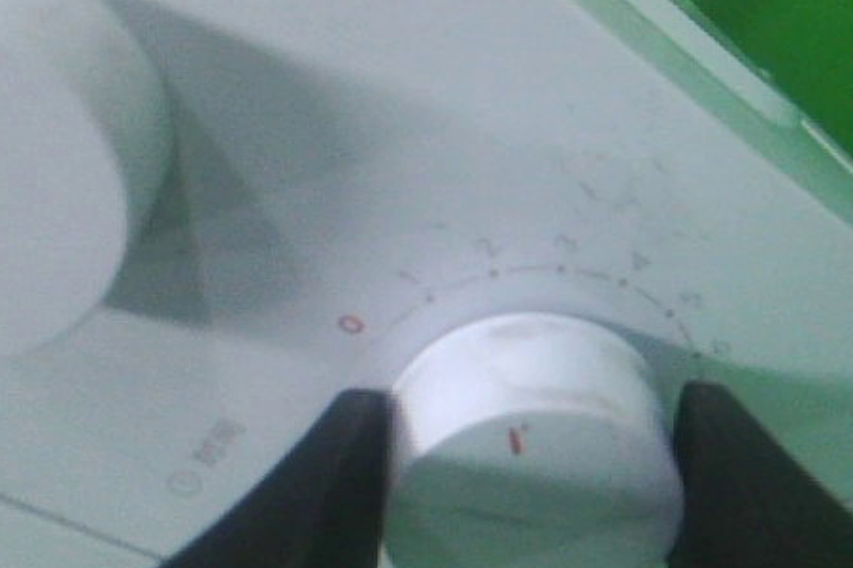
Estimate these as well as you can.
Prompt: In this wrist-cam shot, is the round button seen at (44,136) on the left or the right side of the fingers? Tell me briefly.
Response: From the hand's current position, the round button seen at (44,136) is to the left.

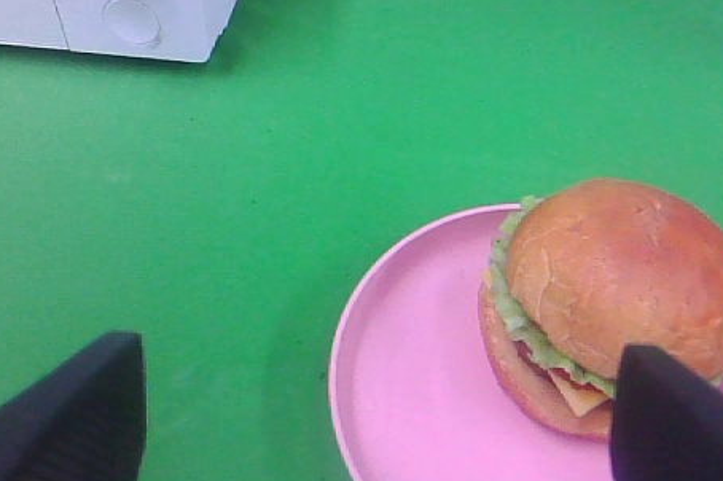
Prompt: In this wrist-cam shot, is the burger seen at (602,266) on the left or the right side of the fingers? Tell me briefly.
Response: From the hand's current position, the burger seen at (602,266) is to the right.

